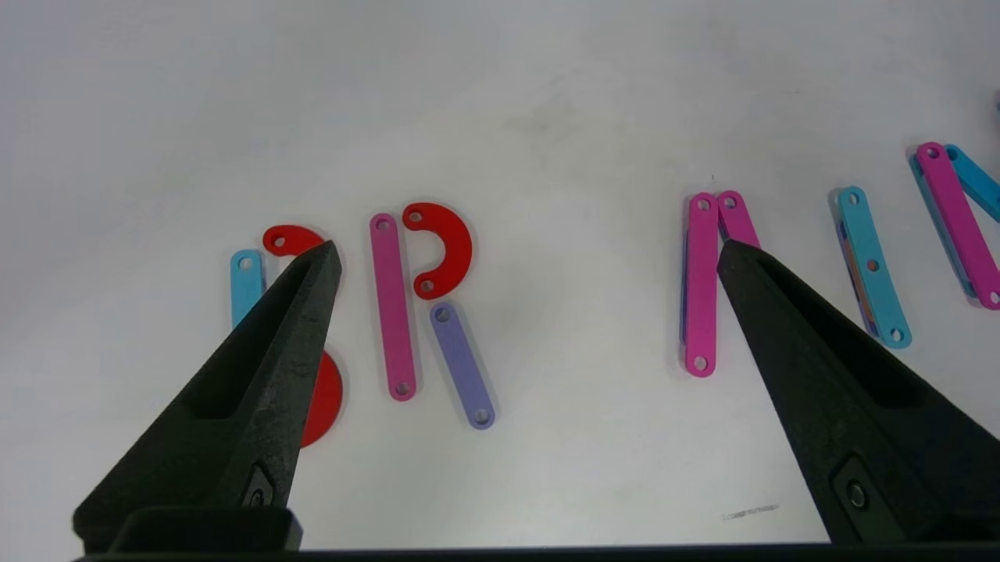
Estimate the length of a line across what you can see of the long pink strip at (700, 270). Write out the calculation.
True size ≈ 13.1 cm
Edge pixels: (699, 376), (702, 193)
Apparent size = sqrt((702 - 699)^2 + (376 - 193)^2) = 183 px
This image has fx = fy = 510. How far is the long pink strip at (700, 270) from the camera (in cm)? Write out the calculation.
Distance from the camera = focal length * true size / apparent size = 510 * 13.1 / 183 = 36.5 cm
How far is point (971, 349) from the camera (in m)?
0.35
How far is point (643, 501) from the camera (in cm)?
32.2
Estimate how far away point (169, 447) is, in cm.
7.0
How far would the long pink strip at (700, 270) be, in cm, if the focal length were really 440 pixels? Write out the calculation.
Distance from the camera = focal length * true size / apparent size = 440 * 13.1 / 183 = 31.5 cm
